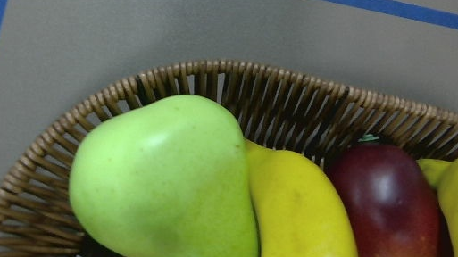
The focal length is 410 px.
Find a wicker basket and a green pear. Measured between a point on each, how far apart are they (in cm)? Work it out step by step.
Wicker basket: at (28, 242), depth ≈ 18.9 cm
Green pear: at (159, 191), depth ≈ 15.5 cm
Gap in the image plane ≈ 7.2 cm
Depth gap = 18.9 - 15.5 = 3.4 cm
Straight-line distance = √(gap in the image plane² + depth gap²) = √(7.2² + 3.4²) = 8.0 cm
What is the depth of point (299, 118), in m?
0.213
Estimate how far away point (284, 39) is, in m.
0.247
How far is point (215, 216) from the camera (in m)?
0.160
